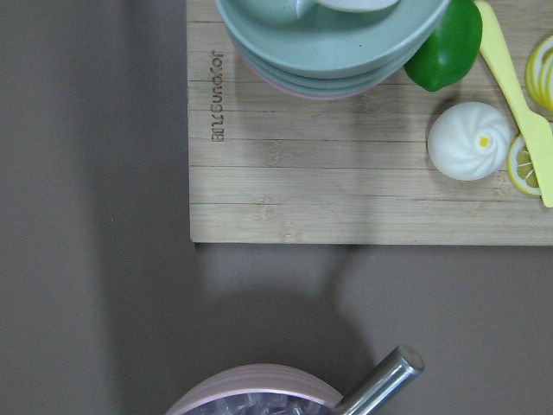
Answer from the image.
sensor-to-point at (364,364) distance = 36.2 centimetres
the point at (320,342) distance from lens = 35.9 centimetres
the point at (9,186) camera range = 34.1 centimetres
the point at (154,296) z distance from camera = 35.4 centimetres
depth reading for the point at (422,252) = 34.7 centimetres
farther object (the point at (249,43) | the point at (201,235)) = the point at (201,235)
